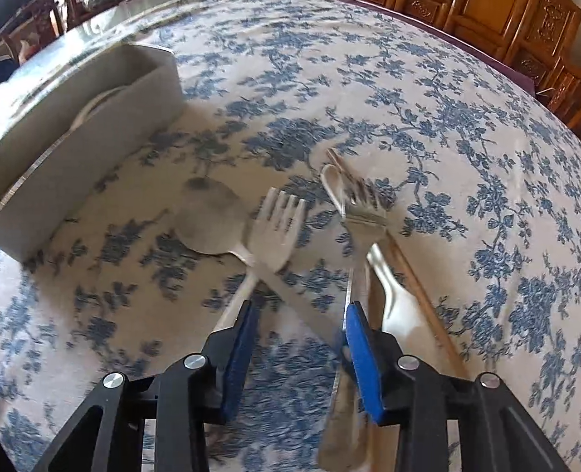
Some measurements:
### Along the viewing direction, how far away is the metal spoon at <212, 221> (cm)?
16.6 cm

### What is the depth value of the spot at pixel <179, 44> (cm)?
29.7 cm

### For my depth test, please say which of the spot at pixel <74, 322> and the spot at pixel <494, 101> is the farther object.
the spot at pixel <494, 101>

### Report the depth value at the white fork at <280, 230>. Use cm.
16.5 cm

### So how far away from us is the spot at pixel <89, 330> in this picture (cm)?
12.8 cm

